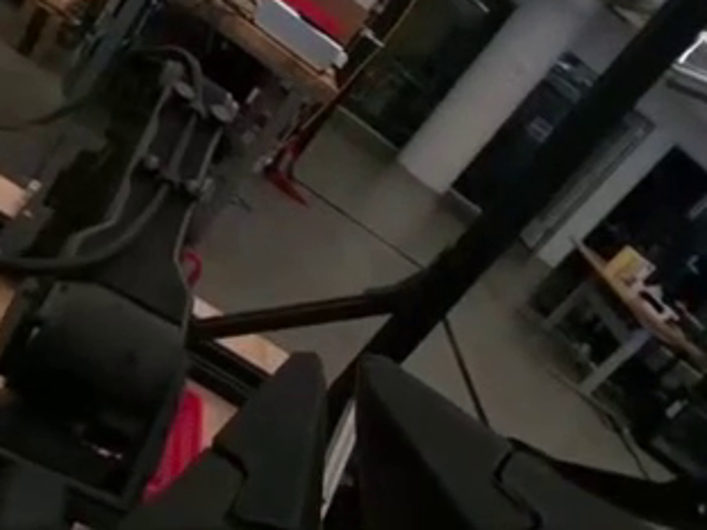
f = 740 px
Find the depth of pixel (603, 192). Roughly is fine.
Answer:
592 cm from the camera.
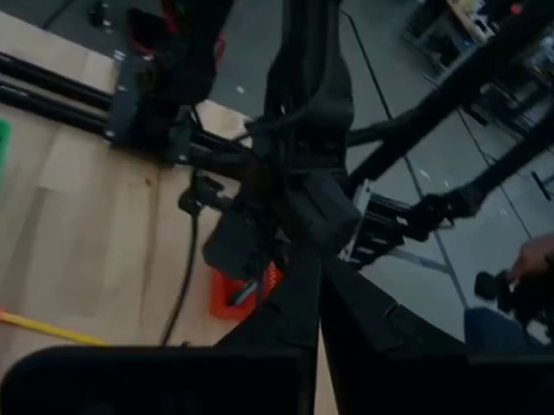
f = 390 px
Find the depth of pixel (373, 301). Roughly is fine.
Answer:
7 cm from the camera.
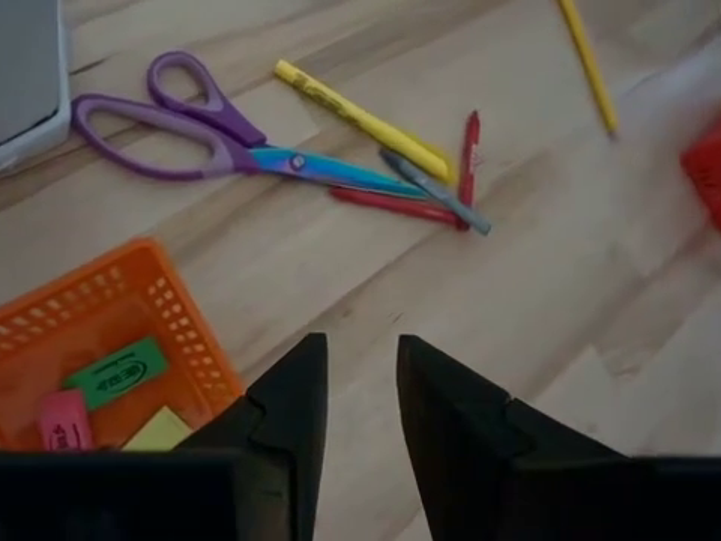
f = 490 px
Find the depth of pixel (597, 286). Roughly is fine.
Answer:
39 cm from the camera.
